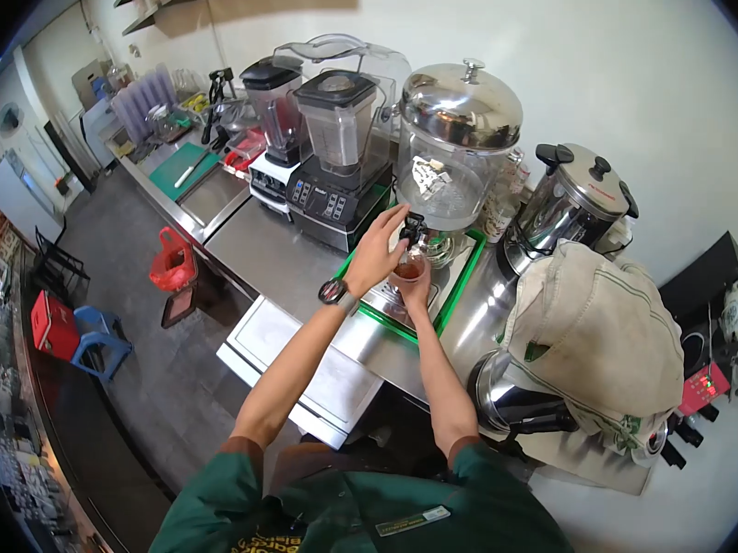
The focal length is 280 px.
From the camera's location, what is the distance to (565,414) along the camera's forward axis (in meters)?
0.294

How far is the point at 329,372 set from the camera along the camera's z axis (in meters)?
0.707

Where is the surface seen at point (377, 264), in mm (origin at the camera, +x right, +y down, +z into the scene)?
(13, -18, 432)

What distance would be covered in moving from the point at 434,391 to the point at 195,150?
1389 mm

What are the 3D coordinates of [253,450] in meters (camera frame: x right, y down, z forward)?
(-0.137, 0.205, 0.267)

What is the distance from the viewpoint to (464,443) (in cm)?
34.9

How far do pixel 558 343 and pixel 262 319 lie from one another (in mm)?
729

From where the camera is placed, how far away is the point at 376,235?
0.440 meters

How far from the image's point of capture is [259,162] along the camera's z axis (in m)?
0.778

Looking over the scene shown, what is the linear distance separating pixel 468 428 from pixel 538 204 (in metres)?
0.553

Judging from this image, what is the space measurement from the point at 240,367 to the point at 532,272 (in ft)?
2.424

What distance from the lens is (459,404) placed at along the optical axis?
41.4 cm

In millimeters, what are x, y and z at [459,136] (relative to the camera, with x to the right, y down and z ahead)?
(146, -230, 406)

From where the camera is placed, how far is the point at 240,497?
0.199 meters

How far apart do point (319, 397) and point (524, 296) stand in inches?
22.17

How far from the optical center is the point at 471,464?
29.9 centimetres

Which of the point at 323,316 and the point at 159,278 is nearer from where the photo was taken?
the point at 323,316

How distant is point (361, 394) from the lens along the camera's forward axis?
0.680 m

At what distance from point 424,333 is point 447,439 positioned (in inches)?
8.71
